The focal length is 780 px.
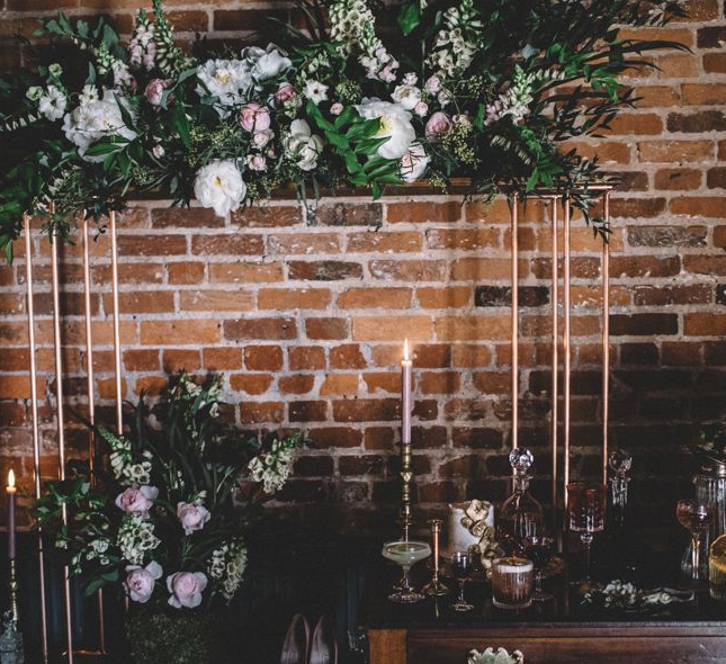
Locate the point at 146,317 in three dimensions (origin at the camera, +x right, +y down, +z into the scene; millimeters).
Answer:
(-564, -37, 2030)

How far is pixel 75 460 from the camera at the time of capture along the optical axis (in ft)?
6.38

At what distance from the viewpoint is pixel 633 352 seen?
6.53 ft

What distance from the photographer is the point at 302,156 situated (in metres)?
1.75

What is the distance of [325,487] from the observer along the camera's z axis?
204 cm

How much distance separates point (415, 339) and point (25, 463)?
42.9 inches

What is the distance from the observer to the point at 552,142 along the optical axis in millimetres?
1890

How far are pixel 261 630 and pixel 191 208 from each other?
110 cm

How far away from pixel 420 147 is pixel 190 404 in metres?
0.84

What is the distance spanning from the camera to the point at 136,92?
6.15 feet

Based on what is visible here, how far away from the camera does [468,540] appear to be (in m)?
1.74

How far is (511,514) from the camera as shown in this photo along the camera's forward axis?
5.58 feet

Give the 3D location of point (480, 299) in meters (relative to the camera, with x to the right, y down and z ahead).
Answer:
(0.30, -0.08, 2.00)

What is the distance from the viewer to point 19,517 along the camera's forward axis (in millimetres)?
2073

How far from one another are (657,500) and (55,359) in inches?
62.6

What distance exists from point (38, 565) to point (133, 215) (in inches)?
36.8

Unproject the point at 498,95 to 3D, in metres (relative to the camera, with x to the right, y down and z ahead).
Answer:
(0.31, -0.55, 1.82)

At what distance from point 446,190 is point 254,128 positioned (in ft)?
1.62
